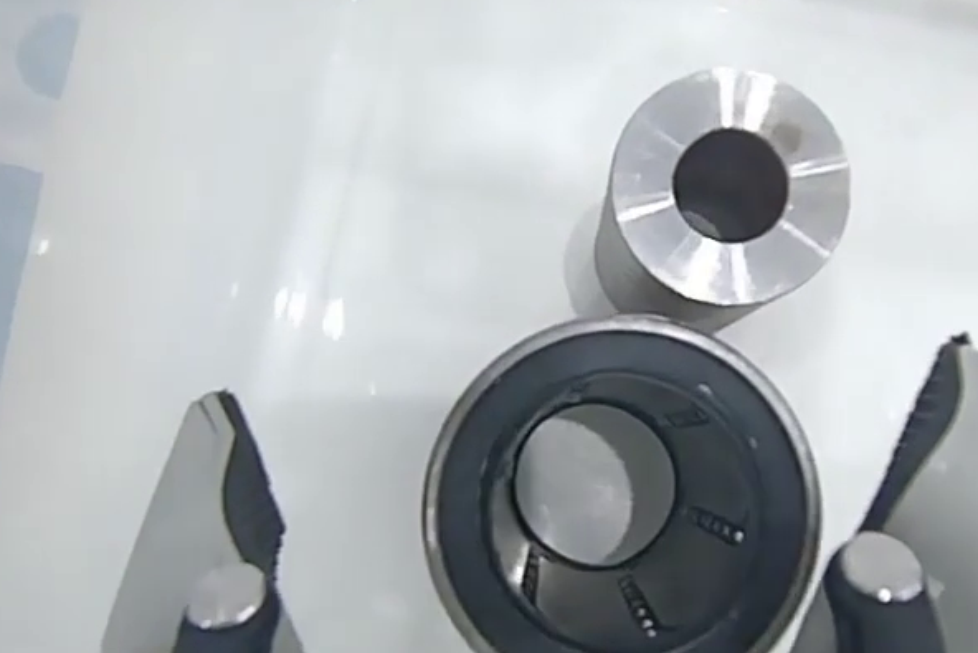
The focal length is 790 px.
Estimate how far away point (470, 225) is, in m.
0.17
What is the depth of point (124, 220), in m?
0.12
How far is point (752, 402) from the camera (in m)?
0.10
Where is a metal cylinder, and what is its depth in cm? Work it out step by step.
Position in the image: (731, 174)
Endpoints: (611, 175), (845, 224)
Size in the image = sqrt((845 - 611)**2 + (224 - 175)**2) = 239 px
Actual size ~ 3.7 cm
Depth = focal length * actual size / size in the image = 790 * 3.7 / 239 = 12.2 cm
